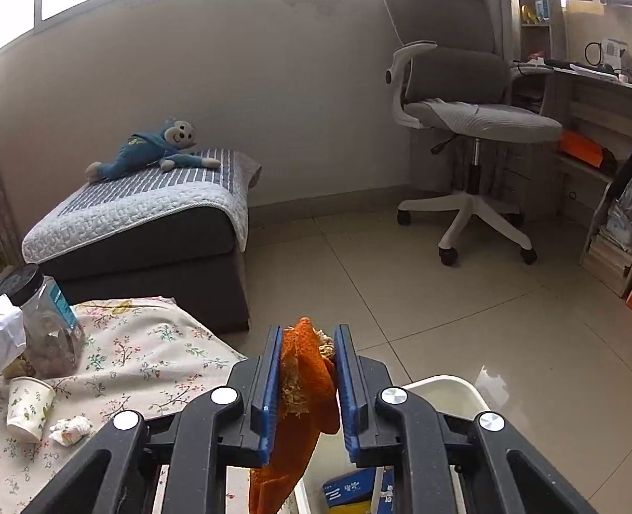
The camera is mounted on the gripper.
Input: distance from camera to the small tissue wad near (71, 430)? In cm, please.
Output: Looks like 25.7 cm.
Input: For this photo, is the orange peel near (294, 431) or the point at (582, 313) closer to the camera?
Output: The orange peel near (294, 431) is closer.
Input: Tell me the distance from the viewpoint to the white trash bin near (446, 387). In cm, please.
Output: 33.7 cm, roughly.
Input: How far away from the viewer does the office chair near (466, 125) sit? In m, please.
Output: 0.736 m, roughly.
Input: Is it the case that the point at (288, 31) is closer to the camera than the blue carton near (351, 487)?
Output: no
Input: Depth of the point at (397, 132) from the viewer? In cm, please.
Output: The camera is 127.3 cm from the point at (397, 132).
